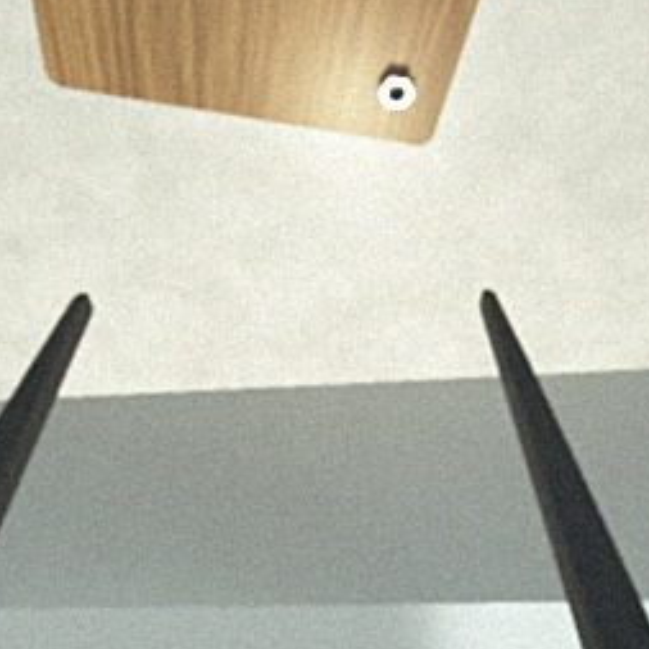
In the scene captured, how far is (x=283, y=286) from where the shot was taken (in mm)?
474

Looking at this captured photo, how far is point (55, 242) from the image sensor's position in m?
0.443

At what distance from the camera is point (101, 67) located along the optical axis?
1.069 ft

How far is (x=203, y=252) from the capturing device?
0.447 metres

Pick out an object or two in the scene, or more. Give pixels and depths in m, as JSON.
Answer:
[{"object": "nut", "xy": [396, 98], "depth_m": 0.330}]

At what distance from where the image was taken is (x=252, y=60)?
318 millimetres

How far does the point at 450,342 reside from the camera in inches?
20.69

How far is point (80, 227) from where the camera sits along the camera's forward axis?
43.0 cm

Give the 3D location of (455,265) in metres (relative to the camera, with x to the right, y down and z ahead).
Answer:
(0.107, -0.054, 0.448)

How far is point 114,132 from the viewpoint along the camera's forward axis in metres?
0.362
